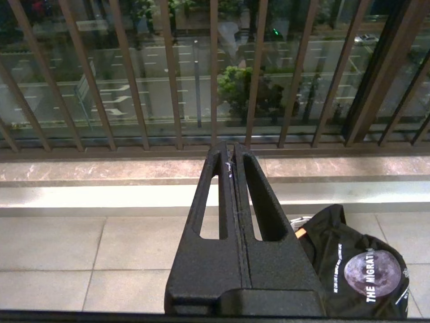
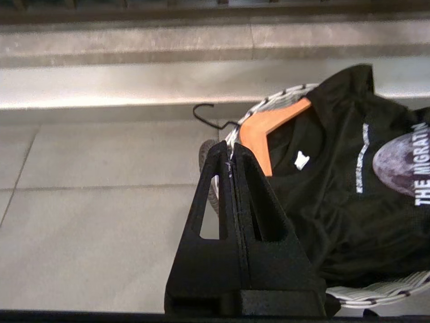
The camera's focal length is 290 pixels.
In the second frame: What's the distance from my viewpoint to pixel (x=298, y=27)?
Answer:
Around 745mm.
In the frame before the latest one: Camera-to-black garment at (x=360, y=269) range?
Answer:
Around 773mm.
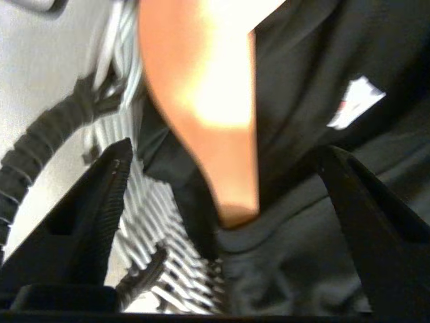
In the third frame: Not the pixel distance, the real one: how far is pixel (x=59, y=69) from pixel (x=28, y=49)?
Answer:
Around 46mm.
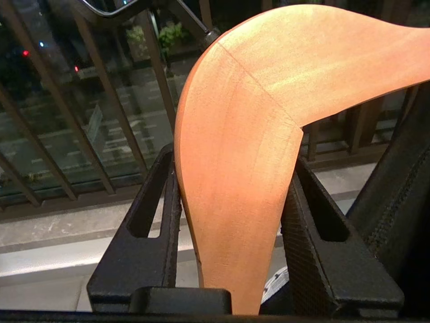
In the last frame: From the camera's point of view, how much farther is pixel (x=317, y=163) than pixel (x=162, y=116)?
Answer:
Around 149mm.
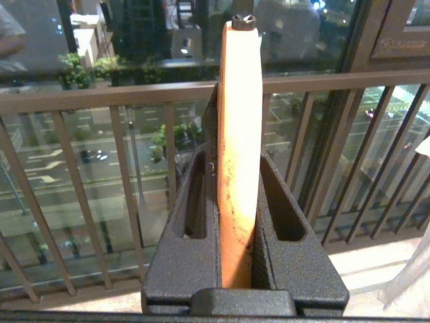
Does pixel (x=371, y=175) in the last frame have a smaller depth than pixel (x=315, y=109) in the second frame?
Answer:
No.
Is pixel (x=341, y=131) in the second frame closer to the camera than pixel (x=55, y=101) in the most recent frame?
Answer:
Yes.
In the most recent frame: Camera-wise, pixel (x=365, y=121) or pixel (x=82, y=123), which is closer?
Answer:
Pixel (x=82, y=123).
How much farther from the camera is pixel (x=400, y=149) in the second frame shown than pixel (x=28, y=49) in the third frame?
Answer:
68mm.
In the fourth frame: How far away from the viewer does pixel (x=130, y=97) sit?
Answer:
Around 713mm.
